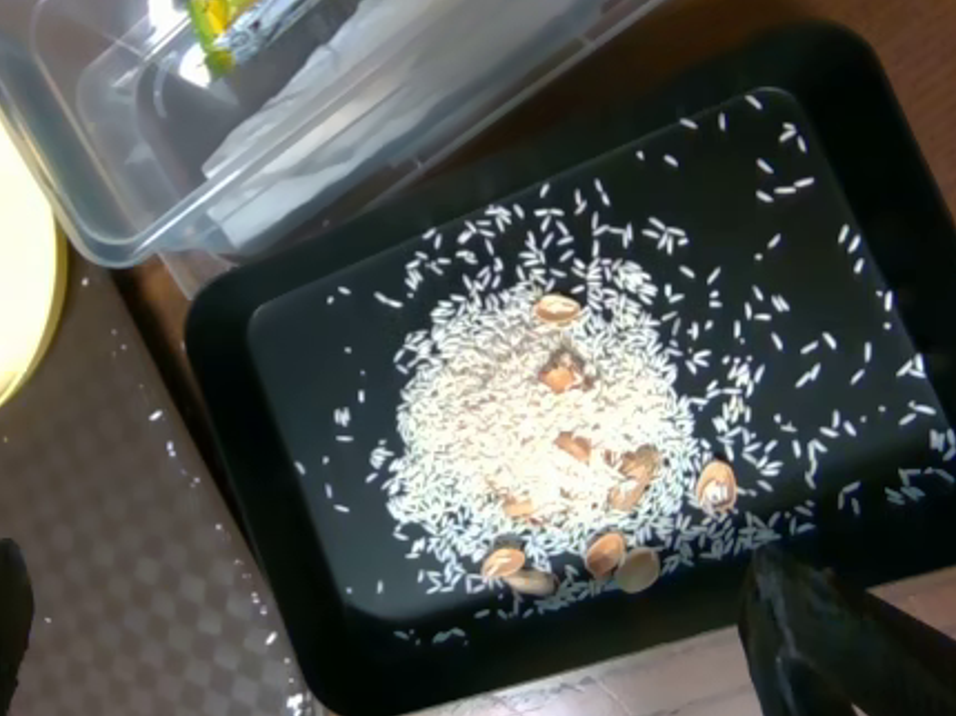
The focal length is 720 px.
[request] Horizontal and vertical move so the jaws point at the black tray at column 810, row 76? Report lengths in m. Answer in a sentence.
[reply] For the TCP to aim directly at the black tray at column 810, row 76, the required in-plane correction is 0.159 m right and 0.050 m up.
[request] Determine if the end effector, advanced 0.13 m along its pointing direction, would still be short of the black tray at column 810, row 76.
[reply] Yes.
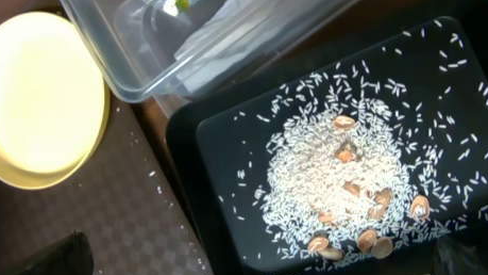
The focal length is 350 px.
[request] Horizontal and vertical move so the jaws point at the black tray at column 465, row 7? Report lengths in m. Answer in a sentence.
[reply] For the TCP to aim directly at the black tray at column 465, row 7, the required in-plane correction is 0.158 m right and 0.053 m up.
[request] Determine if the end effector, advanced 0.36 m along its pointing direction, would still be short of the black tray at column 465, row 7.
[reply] No.
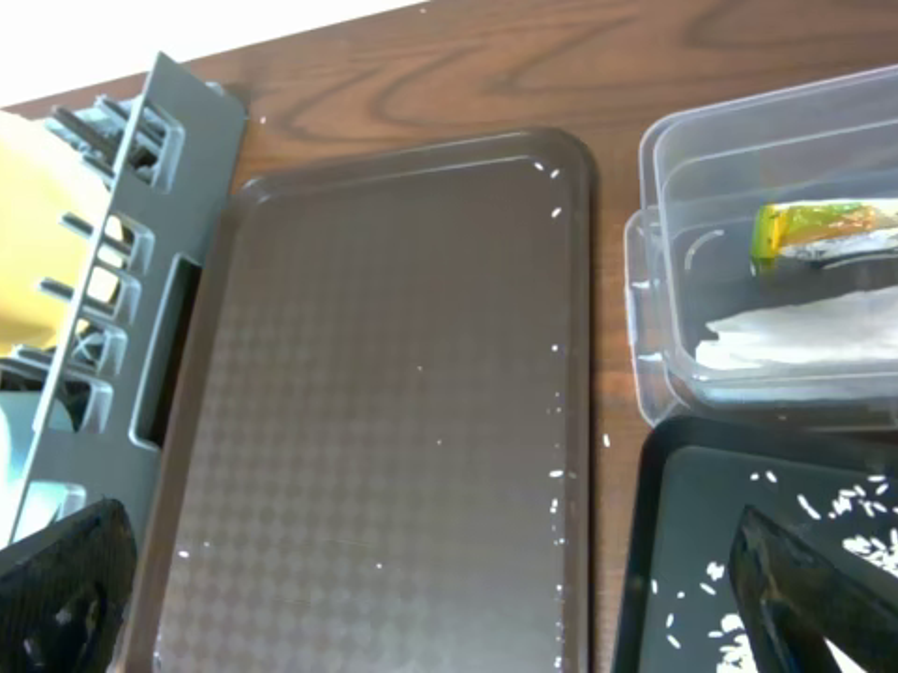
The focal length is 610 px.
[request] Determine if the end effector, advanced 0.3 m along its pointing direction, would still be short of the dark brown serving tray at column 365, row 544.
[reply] No.
